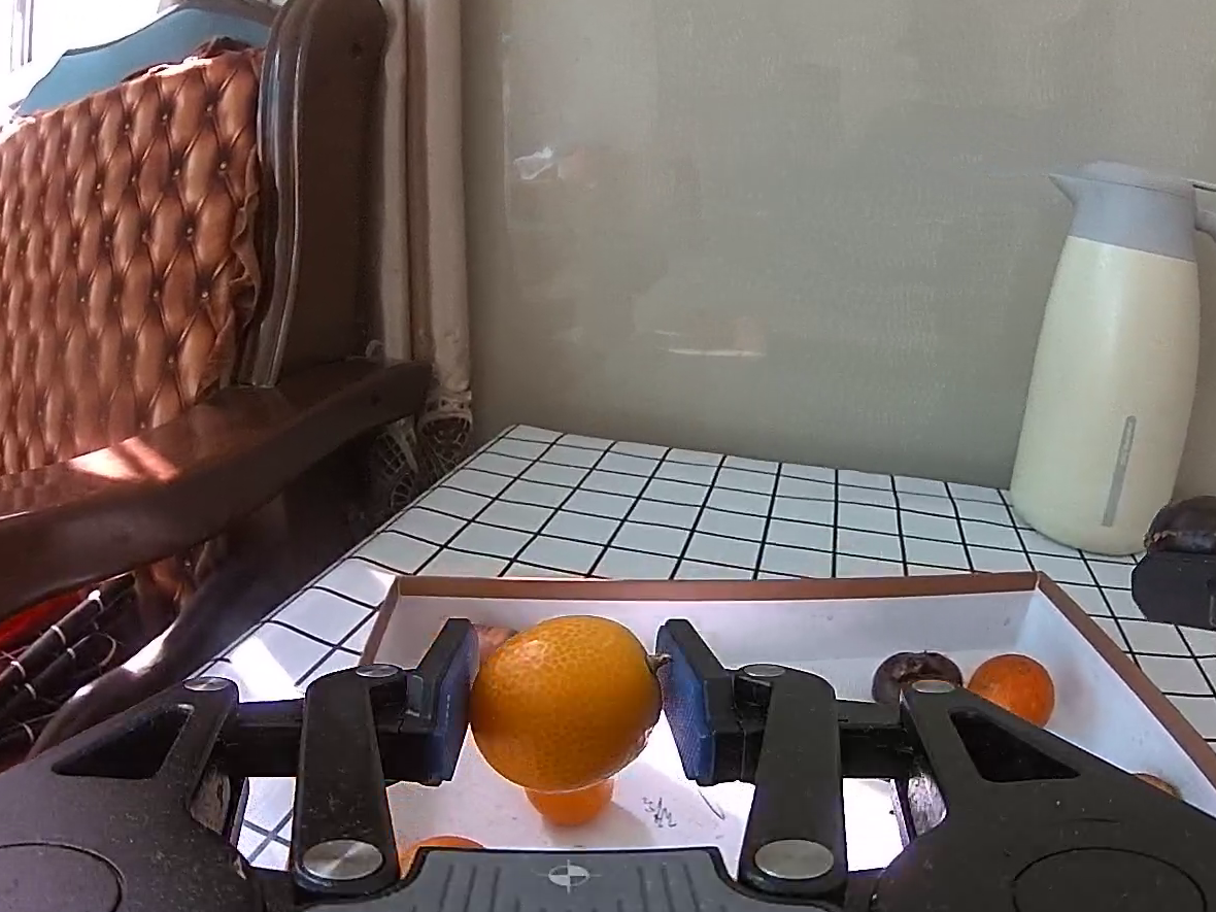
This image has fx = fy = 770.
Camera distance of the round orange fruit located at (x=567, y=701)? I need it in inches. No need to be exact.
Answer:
5
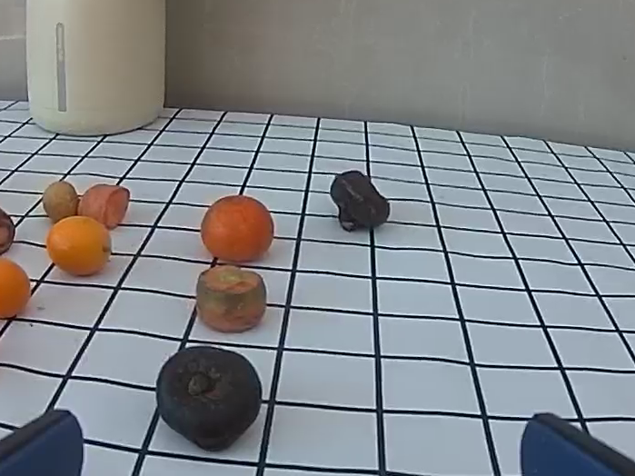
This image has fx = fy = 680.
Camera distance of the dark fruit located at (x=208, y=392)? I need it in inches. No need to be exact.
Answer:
10
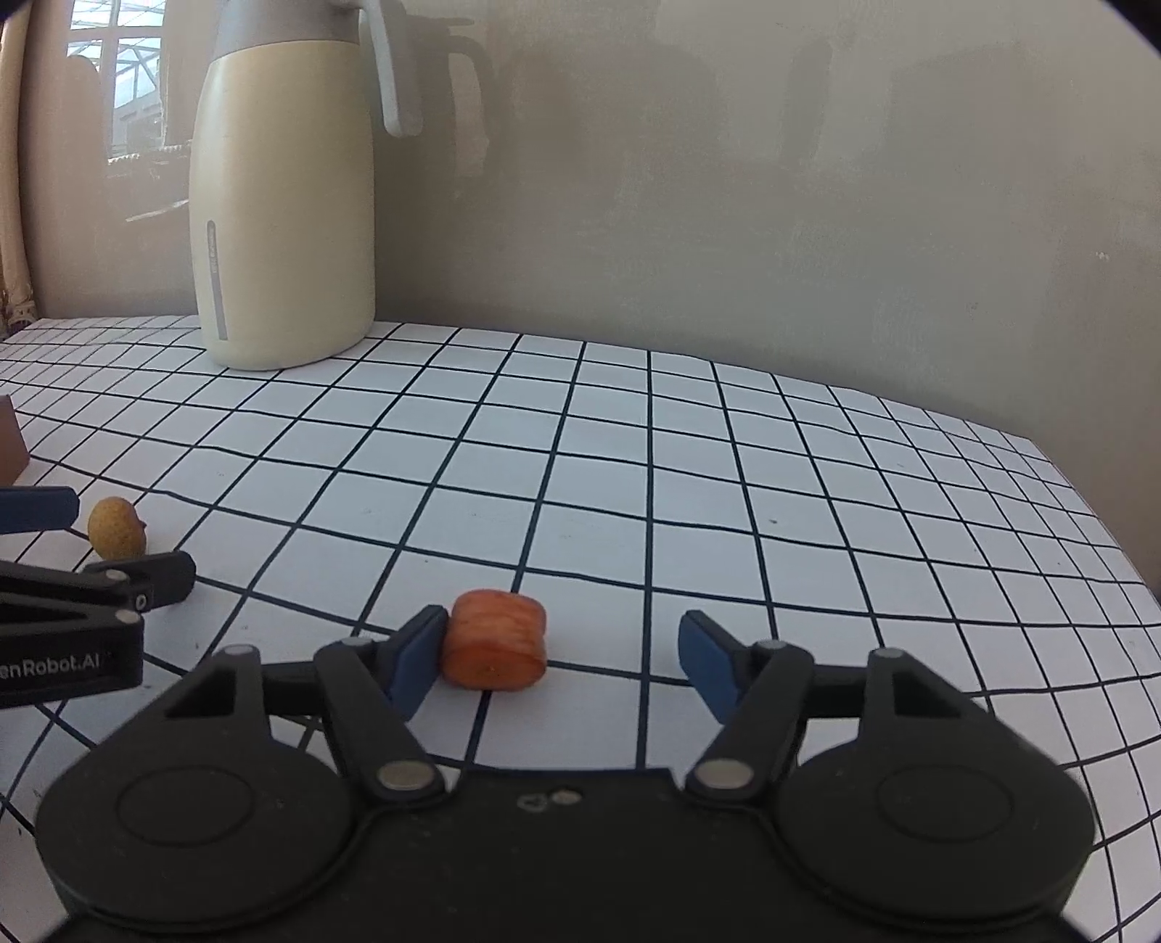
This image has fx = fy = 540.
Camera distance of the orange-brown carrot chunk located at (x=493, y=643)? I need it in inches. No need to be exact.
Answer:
5
